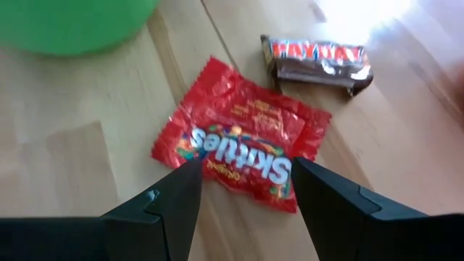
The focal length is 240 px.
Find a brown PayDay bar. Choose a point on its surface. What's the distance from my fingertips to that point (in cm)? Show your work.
Where the fingertips would meet: pixel (254, 169), depth ≈ 10.9 cm
Brown PayDay bar: pixel (319, 61), depth ≈ 13.8 cm
Forward = object depth - fingertip depth = 13.8 - 10.9 = 2.9 cm
Right of the fingertips ≈ 4.1 cm
Down from the fingertips ≈ -5.8 cm
Total distance = sqrt(forward^2 + right^2 + down^2) = sqrt(2.9^2 + 4.1^2 + (-5.8)^2) = 7.7 cm
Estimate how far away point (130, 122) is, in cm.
13.5
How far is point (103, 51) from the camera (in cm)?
15.2
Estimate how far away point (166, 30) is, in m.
0.162
